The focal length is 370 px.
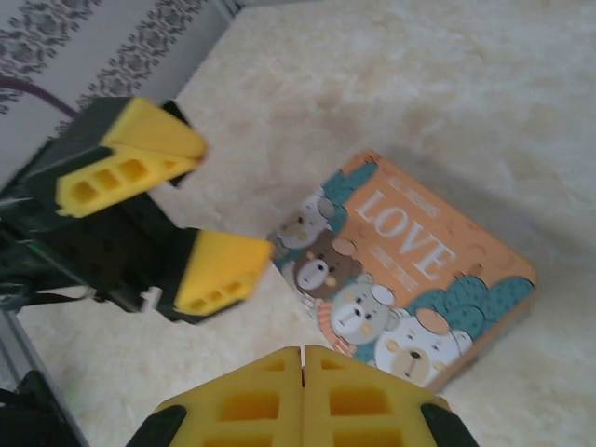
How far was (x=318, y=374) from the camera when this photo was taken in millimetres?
75

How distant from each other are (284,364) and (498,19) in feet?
1.59

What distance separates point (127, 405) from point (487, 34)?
583 millimetres

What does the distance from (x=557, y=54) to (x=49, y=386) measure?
0.71 m

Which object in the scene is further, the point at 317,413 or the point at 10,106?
the point at 10,106

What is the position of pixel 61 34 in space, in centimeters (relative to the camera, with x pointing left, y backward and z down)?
(39.0, -59.7, -31.8)

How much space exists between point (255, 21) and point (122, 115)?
63.4 cm

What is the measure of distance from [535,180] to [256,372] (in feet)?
1.07

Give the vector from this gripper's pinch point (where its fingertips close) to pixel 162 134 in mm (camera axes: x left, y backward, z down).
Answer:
(57, -58, -74)

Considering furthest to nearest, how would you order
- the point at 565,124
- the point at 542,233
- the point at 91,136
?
the point at 565,124
the point at 542,233
the point at 91,136

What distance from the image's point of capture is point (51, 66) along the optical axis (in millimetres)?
601

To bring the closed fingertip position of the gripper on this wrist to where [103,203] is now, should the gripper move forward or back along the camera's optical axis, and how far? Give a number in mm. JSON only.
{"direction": "forward", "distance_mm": 62}

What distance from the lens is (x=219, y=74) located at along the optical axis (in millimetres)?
656

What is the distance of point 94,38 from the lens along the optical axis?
2.076ft

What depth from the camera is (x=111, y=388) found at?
430 mm

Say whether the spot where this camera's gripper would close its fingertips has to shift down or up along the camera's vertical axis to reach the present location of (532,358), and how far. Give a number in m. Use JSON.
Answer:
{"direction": "down", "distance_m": 0.057}

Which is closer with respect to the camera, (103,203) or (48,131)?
(103,203)

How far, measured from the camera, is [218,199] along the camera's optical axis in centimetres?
49.7

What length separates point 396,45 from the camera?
0.47 metres

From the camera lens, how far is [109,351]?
18.16 inches

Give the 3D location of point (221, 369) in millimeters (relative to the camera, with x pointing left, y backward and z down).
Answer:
(79, -372, 145)

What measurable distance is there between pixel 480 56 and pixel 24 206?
44.0 centimetres

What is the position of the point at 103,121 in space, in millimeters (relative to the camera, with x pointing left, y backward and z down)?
(81, -152, -44)

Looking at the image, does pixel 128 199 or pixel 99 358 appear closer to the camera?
pixel 128 199

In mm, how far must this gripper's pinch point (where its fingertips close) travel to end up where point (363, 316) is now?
168

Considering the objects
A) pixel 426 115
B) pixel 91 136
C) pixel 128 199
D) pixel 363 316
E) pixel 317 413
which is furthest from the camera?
pixel 426 115

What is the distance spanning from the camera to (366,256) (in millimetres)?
272
